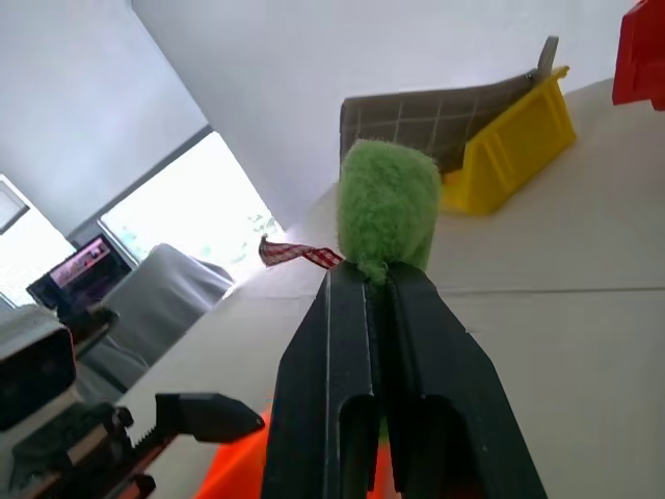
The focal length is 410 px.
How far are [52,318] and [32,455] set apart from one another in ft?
0.20

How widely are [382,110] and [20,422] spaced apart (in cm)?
33.6

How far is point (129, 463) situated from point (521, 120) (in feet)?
1.37

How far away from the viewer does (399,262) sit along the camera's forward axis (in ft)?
0.29

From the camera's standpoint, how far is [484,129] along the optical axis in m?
0.39

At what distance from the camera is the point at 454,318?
0.233ft

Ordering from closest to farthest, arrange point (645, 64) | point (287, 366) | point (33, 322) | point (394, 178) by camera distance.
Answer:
point (287, 366), point (394, 178), point (33, 322), point (645, 64)

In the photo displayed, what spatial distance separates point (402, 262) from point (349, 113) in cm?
30.2

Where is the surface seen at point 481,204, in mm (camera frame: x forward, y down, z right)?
(393, -43, 148)

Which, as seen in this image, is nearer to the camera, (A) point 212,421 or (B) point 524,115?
(A) point 212,421

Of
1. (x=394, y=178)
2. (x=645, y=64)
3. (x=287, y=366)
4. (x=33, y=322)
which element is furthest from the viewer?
(x=645, y=64)

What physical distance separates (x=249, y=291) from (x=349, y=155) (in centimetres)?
58.5

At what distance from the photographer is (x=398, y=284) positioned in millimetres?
80

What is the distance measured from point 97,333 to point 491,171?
13.90 inches

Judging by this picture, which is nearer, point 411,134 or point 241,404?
point 241,404

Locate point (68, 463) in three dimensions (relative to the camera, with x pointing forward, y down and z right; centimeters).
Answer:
(18.0, 9.5, -11.5)

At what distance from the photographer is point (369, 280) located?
85 millimetres

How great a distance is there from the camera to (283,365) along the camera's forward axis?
0.216ft

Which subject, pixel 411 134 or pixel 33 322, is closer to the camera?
pixel 33 322

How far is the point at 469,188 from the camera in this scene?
386 mm

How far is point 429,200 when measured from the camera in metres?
0.09

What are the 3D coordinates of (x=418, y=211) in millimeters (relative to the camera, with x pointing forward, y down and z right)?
(91, -8, 20)

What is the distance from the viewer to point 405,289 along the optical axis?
0.256ft
